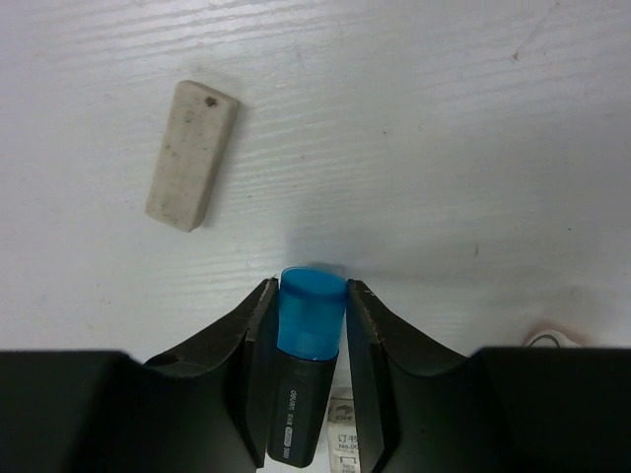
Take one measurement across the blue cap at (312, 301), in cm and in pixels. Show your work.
Physical span ~ 3.3 cm
Edge pixels: (308, 359), (315, 269)
Span in the image = sqrt((315 - 308)**2 + (359 - 269)**2) = 90 px
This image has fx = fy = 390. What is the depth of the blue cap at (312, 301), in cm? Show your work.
Distance = focal length * physical span / span in the image = 390 * 3.3 / 90 = 14.3 cm
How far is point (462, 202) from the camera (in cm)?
14.2
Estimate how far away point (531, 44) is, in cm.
12.2
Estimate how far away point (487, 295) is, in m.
0.152
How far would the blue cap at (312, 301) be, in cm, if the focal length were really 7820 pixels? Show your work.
Distance = focal length * physical span / span in the image = 7820 * 3.3 / 90 = 286.7 cm
